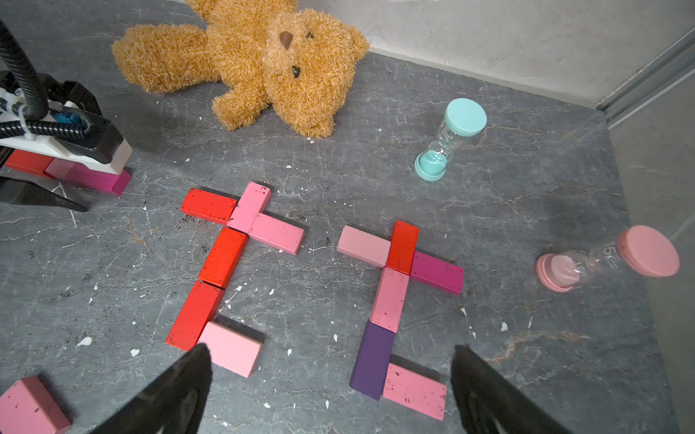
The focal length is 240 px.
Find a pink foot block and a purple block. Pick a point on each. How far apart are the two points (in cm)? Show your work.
Pink foot block: at (411, 389), depth ≈ 23.9 cm
Purple block: at (367, 380), depth ≈ 23.9 cm
Offset in the image plane ≈ 4.4 cm
Depth offset = 23.9 − 23.9 = 0.0 cm
Straight-line distance = √(offset in the image plane² + depth offset²) = √(4.4² + 0.0²) = 4.4 cm
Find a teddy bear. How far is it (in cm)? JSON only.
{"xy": [286, 56], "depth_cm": 28.3}
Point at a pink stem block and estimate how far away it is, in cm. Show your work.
Location: (271, 231)
Edge pixels: (252, 224), (300, 243)
Span in pixels = √((300 − 252)² + (243 − 224)²) = 52 px
Actual span ≈ 6.1 cm
Depth = focal length × actual span / span in pixels = 240 × 6.1 / 52 = 28.2 cm
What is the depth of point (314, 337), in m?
0.263
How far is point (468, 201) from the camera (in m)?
0.337
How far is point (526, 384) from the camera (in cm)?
26.0
